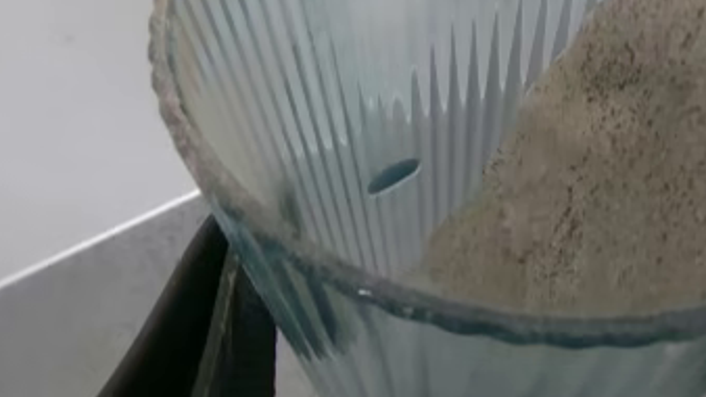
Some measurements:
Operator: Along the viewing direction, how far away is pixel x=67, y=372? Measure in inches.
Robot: Its depth is about 19.8 in.
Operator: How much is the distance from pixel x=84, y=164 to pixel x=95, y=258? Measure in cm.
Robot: About 10.8 cm.
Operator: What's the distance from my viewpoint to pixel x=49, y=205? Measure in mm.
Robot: Approximately 484 mm.
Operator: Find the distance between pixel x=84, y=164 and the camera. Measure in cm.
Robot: Approximately 44.7 cm.
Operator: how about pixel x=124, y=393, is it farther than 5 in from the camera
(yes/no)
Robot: No.
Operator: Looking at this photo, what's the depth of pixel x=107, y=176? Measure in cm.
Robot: Around 46.1 cm.
